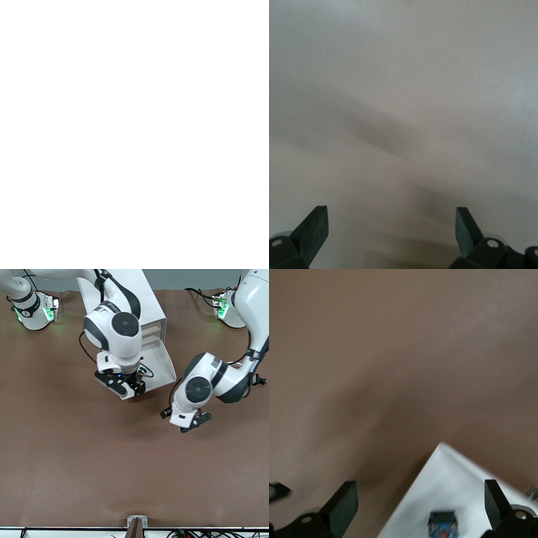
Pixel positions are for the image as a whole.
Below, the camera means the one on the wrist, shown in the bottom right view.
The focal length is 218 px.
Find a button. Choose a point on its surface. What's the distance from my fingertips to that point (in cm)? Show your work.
Where the fingertips would meet: pixel (420, 483), depth ≈ 16.4 cm
Button: pixel (442, 524), depth ≈ 31.4 cm
Ahead = object depth - fingertip depth = 31.4 - 16.4 = 15.0 cm
Right of the fingertips ≈ 2.2 cm
Down from the fingertips ≈ 11.5 cm
Distance = sqrt(ahead^2 + right^2 + down^2) = sqrt(15.0^2 + 2.2^2 + 11.5^2) = 19.0 cm
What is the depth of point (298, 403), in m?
0.35
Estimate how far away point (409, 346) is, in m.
0.35
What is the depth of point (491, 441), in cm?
35.7
